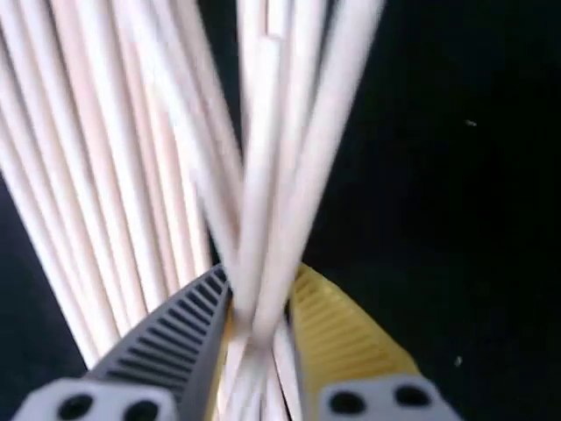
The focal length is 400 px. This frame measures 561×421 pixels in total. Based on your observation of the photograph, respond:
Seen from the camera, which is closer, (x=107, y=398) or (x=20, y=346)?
(x=107, y=398)

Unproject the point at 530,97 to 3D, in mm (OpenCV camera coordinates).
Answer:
(63, -26, 97)

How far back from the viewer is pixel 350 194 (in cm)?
11.0

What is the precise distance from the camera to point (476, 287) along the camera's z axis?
12.1cm

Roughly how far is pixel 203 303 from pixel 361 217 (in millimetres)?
62

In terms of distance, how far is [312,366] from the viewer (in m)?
0.11

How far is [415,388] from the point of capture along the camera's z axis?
100 mm

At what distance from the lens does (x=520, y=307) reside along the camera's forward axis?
124 millimetres

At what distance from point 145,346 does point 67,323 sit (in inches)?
1.32

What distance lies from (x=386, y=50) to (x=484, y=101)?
0.03m

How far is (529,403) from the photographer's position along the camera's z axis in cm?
14.2

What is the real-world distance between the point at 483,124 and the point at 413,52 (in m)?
0.03

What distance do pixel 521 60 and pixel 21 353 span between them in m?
0.17

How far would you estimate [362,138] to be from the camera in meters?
0.10

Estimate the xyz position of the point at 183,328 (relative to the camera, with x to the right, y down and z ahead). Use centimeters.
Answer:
(-2.7, 3.9, 12.6)

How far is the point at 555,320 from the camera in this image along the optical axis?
126 millimetres

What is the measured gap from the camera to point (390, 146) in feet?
0.34

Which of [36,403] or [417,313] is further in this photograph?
[417,313]

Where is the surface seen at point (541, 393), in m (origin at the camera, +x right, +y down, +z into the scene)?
(0.095, 0.066, 0.139)

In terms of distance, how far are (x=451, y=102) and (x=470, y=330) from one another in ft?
0.24

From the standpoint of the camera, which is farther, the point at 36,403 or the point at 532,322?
the point at 532,322
